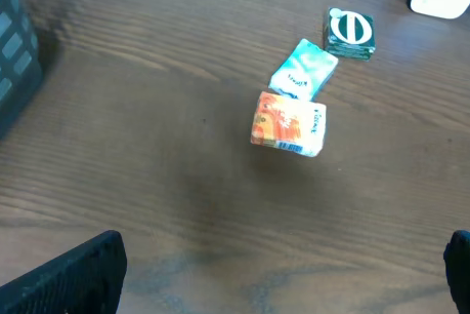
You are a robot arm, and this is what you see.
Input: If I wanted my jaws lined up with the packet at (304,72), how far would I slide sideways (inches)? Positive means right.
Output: +0.9
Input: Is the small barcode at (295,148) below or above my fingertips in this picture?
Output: above
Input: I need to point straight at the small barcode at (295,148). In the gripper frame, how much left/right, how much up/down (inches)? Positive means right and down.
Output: [+0.5, +3.7]
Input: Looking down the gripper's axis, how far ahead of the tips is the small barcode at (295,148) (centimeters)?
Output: 23.4
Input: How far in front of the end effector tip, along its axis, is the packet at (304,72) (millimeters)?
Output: 299
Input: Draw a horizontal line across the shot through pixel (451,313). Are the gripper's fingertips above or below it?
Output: above
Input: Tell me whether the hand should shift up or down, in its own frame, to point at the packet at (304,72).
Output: down
